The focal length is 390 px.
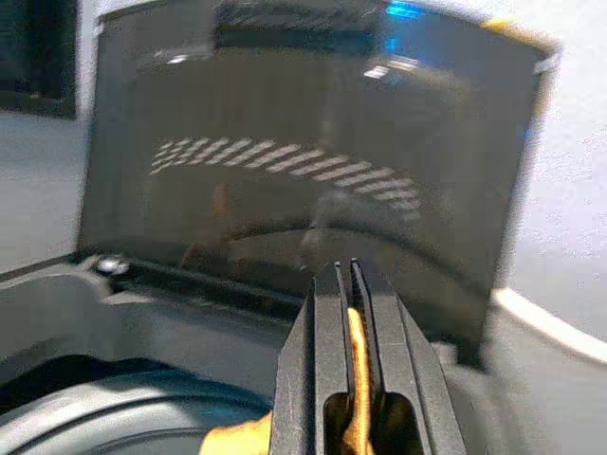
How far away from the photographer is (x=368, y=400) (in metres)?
0.073

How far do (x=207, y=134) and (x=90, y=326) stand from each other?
0.224 metres

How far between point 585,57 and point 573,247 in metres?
0.209

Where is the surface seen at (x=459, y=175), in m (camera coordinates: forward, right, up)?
(0.310, 0.127, 0.037)

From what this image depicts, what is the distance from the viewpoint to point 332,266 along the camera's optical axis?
9.5cm

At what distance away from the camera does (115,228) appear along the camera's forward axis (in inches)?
16.27

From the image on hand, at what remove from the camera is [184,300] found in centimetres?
37.5

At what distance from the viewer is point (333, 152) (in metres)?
0.344

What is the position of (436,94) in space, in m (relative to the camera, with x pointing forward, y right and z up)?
(0.309, 0.108, 0.103)

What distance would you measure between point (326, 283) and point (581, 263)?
470 mm

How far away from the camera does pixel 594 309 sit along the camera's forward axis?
434 mm

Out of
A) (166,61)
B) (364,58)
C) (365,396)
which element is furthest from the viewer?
(166,61)

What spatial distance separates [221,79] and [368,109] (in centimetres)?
14.4

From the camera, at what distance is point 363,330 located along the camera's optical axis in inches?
3.30

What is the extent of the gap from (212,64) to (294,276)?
8.56 inches

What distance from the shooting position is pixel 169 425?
1.357 ft

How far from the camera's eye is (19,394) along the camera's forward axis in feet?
1.160

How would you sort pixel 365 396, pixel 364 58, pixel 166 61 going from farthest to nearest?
pixel 166 61 > pixel 364 58 > pixel 365 396

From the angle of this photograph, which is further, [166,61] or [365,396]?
[166,61]

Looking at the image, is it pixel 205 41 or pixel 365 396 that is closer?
pixel 365 396

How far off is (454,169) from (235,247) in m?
0.216

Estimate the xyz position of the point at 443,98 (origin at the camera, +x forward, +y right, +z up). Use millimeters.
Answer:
(308, 113, 100)
